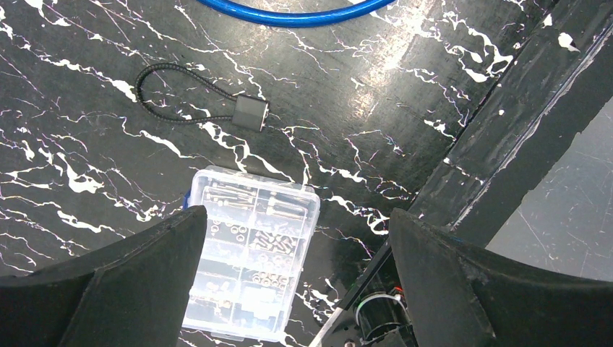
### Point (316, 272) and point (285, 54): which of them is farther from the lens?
Point (316, 272)

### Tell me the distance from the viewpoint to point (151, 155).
35.0 cm

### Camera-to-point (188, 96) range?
33.0 cm

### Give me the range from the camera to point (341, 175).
36.4 cm

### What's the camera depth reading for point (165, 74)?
32.2 cm

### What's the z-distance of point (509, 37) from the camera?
31.9 cm

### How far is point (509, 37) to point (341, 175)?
22.5 cm

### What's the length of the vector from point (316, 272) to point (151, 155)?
24.9 cm

